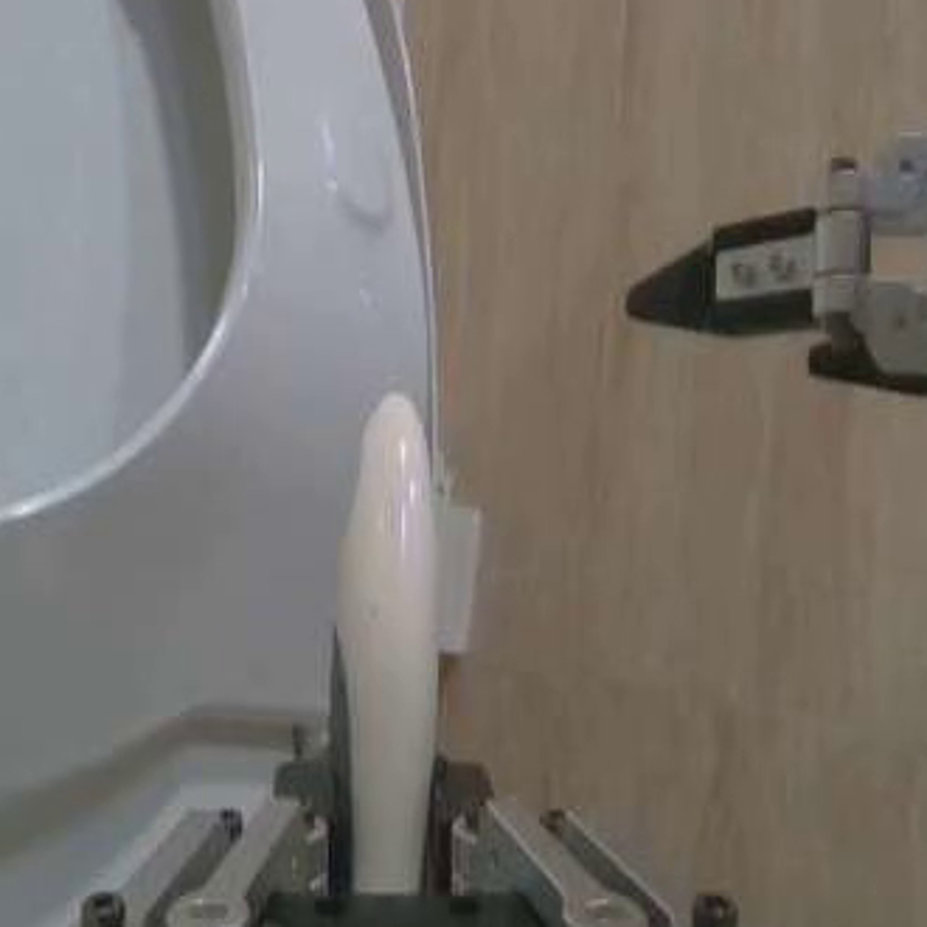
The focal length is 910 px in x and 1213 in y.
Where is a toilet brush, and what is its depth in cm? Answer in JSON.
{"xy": [386, 633], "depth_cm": 16.8}
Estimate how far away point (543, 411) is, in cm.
66.7
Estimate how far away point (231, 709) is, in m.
0.309
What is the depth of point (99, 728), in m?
0.280
